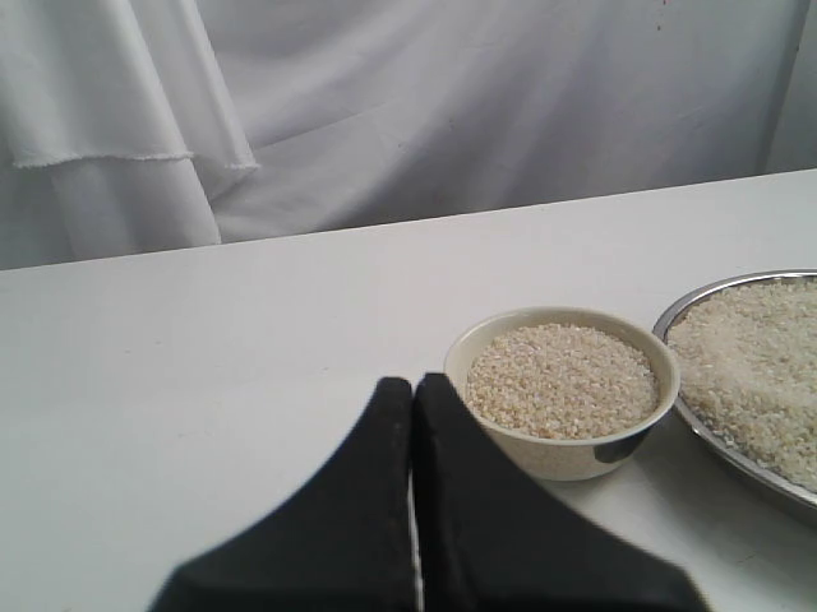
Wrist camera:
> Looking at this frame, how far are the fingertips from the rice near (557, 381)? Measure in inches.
10.2
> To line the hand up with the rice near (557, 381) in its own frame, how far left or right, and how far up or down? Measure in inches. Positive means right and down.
3.4, 4.4
